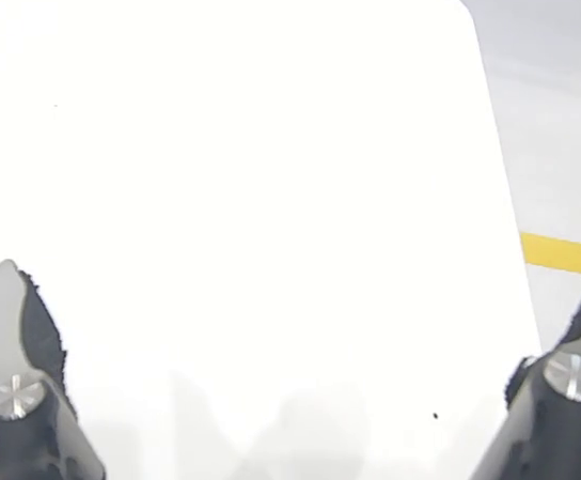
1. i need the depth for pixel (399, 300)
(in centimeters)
Approximately 25.1 cm.
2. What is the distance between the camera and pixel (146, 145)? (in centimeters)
About 27.6 cm.
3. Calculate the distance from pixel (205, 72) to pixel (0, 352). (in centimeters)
Somewhere around 25.7 cm.
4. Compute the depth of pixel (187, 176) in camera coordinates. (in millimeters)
It's 270 mm away.
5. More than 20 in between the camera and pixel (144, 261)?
No
